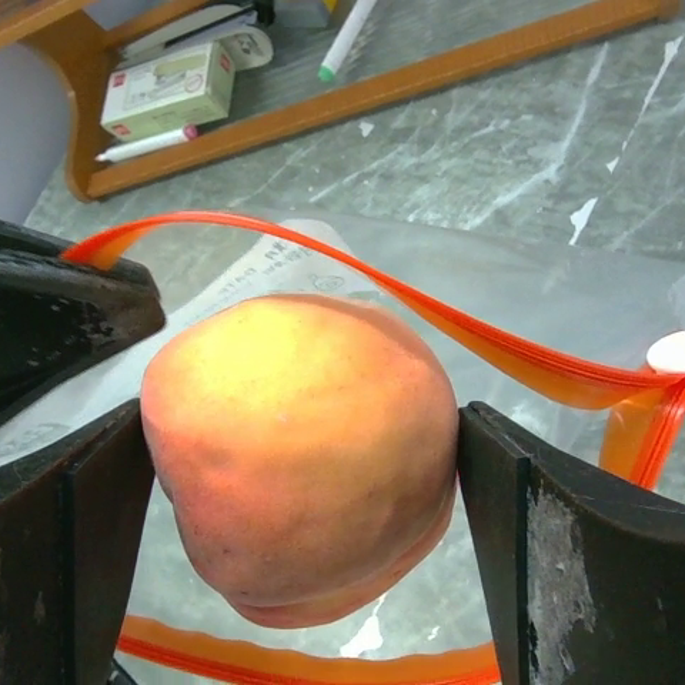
1. What would you say the width of the peach ball is?
[A] 11.0 centimetres [B] 19.4 centimetres [C] 6.3 centimetres
[C]
